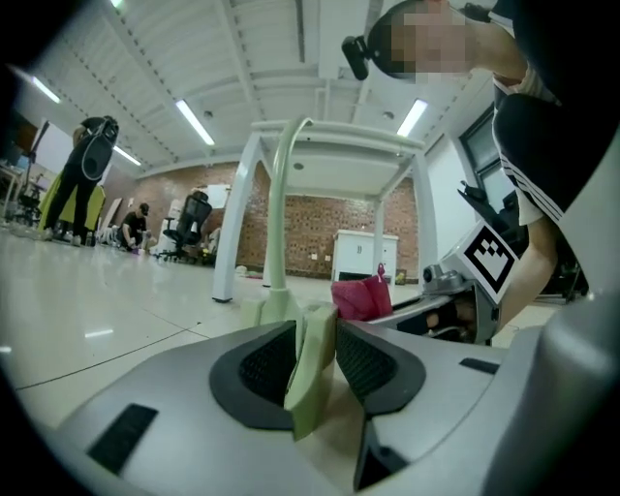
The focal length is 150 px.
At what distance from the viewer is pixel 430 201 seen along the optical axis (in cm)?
49.7

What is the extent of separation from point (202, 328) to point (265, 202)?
289.1 centimetres

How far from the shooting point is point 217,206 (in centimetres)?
232.8

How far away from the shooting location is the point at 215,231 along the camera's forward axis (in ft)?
6.868

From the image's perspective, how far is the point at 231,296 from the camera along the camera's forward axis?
46.7cm

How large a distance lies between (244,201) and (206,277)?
0.787 meters

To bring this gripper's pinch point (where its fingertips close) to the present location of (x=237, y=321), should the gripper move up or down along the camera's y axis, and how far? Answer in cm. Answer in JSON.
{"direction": "down", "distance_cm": 12.8}

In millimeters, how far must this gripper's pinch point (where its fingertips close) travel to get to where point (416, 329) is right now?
95

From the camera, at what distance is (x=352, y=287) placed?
153 mm

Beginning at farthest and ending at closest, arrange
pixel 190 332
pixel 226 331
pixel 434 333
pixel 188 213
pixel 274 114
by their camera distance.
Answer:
pixel 274 114 > pixel 188 213 > pixel 226 331 > pixel 190 332 > pixel 434 333

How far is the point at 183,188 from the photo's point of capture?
111.11 inches

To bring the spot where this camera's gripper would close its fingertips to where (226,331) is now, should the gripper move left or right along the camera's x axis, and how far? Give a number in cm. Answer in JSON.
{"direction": "left", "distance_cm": 19.5}

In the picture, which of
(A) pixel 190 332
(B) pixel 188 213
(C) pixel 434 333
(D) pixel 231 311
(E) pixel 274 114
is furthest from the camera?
(E) pixel 274 114

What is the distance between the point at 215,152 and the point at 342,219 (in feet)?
12.392

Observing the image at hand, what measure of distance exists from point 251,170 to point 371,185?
2.292 feet

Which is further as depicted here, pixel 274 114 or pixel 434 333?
pixel 274 114

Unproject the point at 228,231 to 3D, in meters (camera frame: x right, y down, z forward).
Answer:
(-0.300, -0.062, 0.457)

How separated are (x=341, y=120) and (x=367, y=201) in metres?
2.396

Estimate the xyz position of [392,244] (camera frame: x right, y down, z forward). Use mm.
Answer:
(1275, -73, 2278)

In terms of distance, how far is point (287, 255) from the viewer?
2650 mm

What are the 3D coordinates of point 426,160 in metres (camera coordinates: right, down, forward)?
(2.378, -1.911, 2.427)

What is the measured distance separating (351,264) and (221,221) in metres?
2.683

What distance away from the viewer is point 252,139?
0.524 m

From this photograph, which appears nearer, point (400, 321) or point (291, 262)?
point (400, 321)

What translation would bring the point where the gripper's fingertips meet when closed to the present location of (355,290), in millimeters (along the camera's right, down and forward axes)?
(33, -10, 40)

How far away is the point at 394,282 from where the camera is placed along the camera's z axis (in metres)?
2.235
